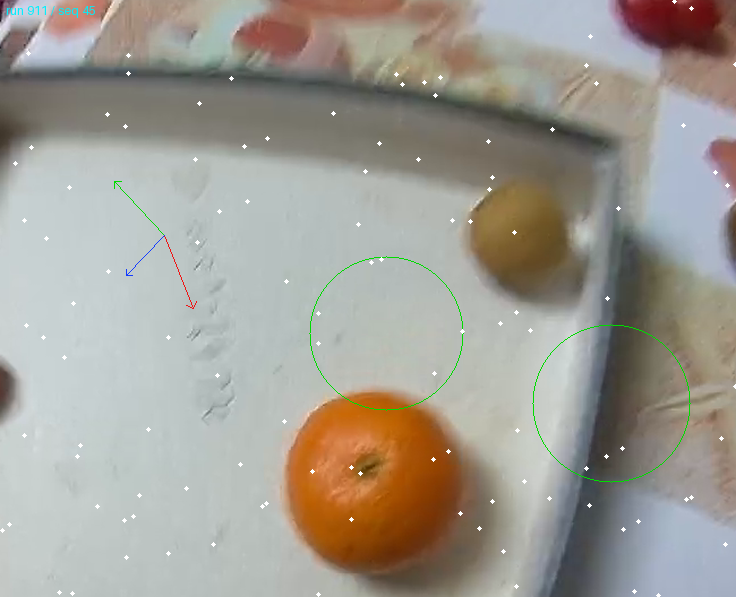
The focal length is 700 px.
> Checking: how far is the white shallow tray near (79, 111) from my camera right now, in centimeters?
20.7 cm
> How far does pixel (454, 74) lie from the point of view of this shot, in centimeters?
21.6 cm
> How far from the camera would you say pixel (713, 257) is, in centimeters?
18.4 cm
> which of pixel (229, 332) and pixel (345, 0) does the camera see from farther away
pixel (345, 0)
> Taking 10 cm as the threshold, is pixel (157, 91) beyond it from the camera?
yep
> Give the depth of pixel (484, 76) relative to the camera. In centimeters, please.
21.5 cm
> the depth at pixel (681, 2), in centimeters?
20.8 cm
